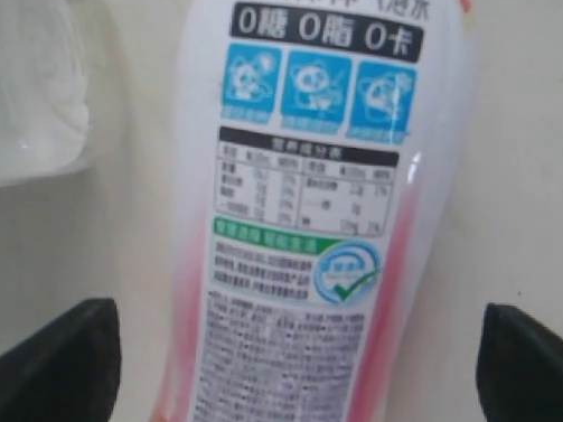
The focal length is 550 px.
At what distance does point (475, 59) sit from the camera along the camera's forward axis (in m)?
0.11

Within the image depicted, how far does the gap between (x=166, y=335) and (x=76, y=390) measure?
8.8cm

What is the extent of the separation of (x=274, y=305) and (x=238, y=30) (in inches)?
2.08

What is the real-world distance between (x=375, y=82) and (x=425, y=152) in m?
0.02

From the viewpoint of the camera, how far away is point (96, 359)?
10.8 centimetres

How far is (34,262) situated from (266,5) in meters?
0.13

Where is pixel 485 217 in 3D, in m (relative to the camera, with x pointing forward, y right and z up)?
(0.167, 0.062, -0.002)

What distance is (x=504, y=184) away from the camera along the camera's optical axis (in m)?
0.17

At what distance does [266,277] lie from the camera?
0.355 ft

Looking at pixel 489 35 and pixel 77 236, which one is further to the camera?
pixel 77 236

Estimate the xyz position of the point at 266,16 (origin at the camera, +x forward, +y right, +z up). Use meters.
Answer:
(0.098, -0.003, 0.035)

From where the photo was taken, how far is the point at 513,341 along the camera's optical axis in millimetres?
102

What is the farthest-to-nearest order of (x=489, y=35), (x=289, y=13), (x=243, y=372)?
(x=489, y=35)
(x=243, y=372)
(x=289, y=13)

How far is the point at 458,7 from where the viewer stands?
0.10 metres

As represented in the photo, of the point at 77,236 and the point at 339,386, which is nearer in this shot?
the point at 339,386

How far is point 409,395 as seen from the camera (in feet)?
0.60

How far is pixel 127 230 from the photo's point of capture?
0.594ft
